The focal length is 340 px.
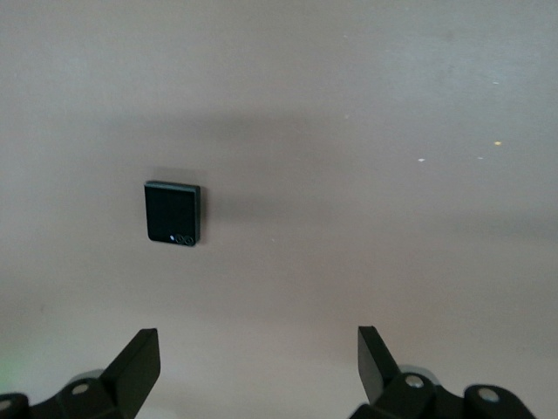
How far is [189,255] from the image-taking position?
476 millimetres

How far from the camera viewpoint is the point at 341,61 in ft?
1.201

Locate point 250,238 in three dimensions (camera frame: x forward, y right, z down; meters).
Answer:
(0.452, -0.041, 0.037)

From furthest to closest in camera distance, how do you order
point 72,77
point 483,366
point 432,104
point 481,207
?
point 483,366
point 72,77
point 481,207
point 432,104

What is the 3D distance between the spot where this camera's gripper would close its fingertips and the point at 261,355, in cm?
38.3

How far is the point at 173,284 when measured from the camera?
49.6 centimetres

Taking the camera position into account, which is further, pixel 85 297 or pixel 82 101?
pixel 85 297

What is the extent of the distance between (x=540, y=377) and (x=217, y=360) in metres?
0.454

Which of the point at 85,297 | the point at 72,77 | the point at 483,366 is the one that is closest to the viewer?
the point at 72,77

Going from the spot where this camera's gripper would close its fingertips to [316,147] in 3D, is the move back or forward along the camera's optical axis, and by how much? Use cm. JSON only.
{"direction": "forward", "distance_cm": 23.6}

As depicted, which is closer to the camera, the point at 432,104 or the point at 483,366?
the point at 432,104

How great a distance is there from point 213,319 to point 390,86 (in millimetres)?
396

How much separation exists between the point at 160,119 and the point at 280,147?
15.4 cm

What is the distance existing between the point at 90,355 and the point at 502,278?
643 millimetres

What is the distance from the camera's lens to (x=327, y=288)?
0.457 metres

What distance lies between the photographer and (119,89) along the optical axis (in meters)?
0.415

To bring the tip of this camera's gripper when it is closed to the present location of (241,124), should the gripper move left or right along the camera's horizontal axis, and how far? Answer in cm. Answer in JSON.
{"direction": "left", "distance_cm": 3.6}

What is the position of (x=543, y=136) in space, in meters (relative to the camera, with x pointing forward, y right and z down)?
(0.357, 0.280, -0.079)

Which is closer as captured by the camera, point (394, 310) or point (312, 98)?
point (312, 98)

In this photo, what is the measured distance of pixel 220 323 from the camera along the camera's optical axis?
0.505m

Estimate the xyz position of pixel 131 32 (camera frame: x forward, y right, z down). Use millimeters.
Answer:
(392, -176, -209)

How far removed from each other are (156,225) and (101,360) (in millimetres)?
303

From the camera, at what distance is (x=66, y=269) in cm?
52.0

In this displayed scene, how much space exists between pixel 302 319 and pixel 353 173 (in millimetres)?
220

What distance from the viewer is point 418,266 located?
0.426 meters

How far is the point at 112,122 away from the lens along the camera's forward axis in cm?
43.1

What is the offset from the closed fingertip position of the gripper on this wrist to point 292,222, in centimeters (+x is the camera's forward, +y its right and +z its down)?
(27.1, 2.5, -4.5)
